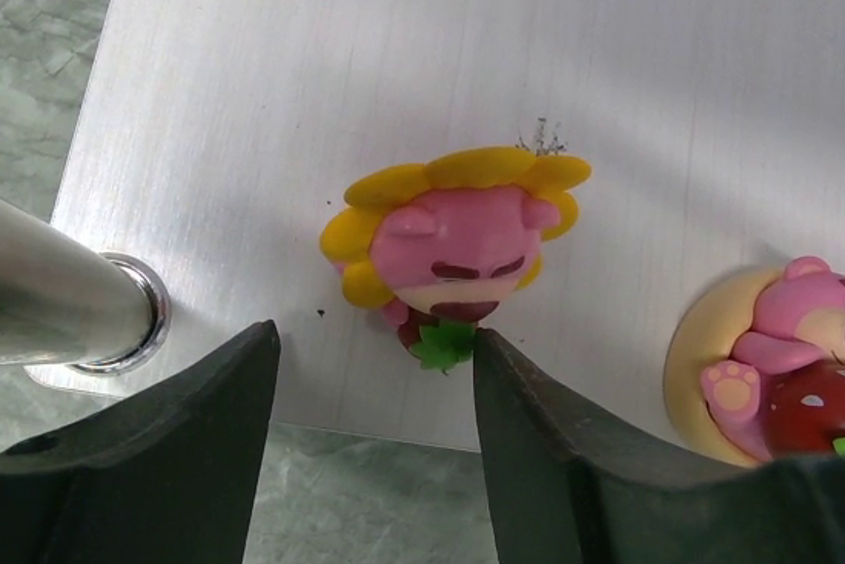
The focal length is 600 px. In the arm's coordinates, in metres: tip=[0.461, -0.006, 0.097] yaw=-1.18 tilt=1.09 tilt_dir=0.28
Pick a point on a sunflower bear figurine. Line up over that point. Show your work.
Sunflower bear figurine: at (435, 242)
Going straight down, the gripper lands at: (364, 344)
Gap right in the image ≈ 0.007 m
Gap up in the image ≈ 0.018 m
Image right, in the arm's axes = (cos(yaw), sin(yaw)) = (cos(-1.18), sin(-1.18)) = (0.381, -0.925)
Image up, in the arm's axes = (-sin(yaw), cos(yaw)) = (0.925, 0.381)
Move = gap right · image right + gap up · image up = 0.007 · (0.381, -0.925) + 0.018 · (0.925, 0.381) = (0.019, 0.000) m
Goal = tip + move = (0.461, -0.006) + (0.019, 0.000) = (0.480, -0.006) m
Length of the move = √(0.019² + 0.000²) = 0.019 m
Lined up before moving (within 0.02 m)? 0.019 < 0.02, so yes
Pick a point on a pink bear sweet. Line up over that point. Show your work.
Pink bear sweet: at (818, 314)
Going straight down, the gripper lands at: (364, 344)
Gap right in the image ≈ 0.112 m
Gap up in the image ≈ 0.008 m
Image right, in the arm's axes = (cos(yaw), sin(yaw)) = (cos(-1.18), sin(-1.18)) = (0.381, -0.925)
Image up, in the arm's axes = (-sin(yaw), cos(yaw)) = (0.925, 0.381)
Move = gap right · image right + gap up · image up = 0.112 · (0.381, -0.925) + 0.008 · (0.925, 0.381) = (0.050, -0.101) m
Goal = tip + move = (0.461, -0.006) + (0.050, -0.101) = (0.511, -0.107) m
Length of the move = √(0.050² + (-0.101)²) = 0.113 m
Lined up before moving (within 0.02 m)? 0.113 ≥ 0.02, so no
